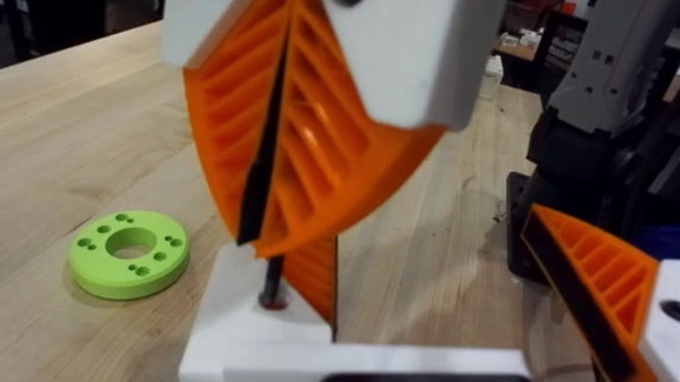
Between the spot at (159, 315) and the spot at (200, 223), how much farther out is the latter?
[1] 2.7 cm [2] 5.9 cm [3] 8.7 cm [4] 4.0 cm
3
Which lies at a shorter distance from the camera: the thin black screw located at (272, 283) or the spot at (91, 241)?
[1] the spot at (91, 241) [2] the thin black screw located at (272, 283)
2
How far would I have to move to get from the spot at (479, 159) to the thin black screw located at (272, 283) in a straight line?
[1] 112.8 cm [2] 227.0 cm [3] 56.0 cm [4] 27.8 cm
3
